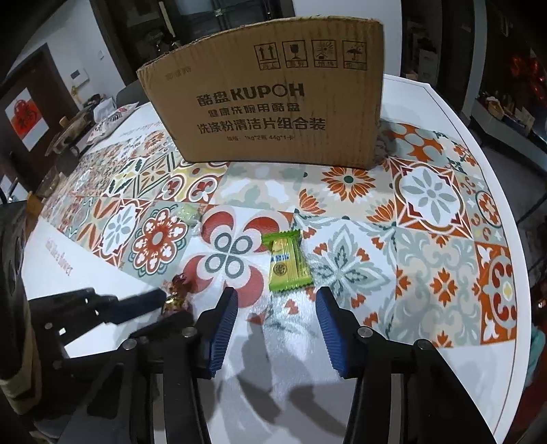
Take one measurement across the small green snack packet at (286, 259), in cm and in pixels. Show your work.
Actual size ~ 4.3 cm
Endpoints: (283, 232), (291, 289)
Size in the image = sqrt((291 - 283)**2 + (289 - 232)**2) = 58 px
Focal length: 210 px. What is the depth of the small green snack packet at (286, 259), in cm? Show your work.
Distance from the camera = focal length * actual size / size in the image = 210 * 4.3 / 58 = 15.6 cm
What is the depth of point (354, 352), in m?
0.069
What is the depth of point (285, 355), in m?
0.127
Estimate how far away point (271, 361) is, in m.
0.126
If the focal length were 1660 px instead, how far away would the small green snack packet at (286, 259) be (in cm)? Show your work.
Distance from the camera = focal length * actual size / size in the image = 1660 * 4.3 / 58 = 123.1 cm
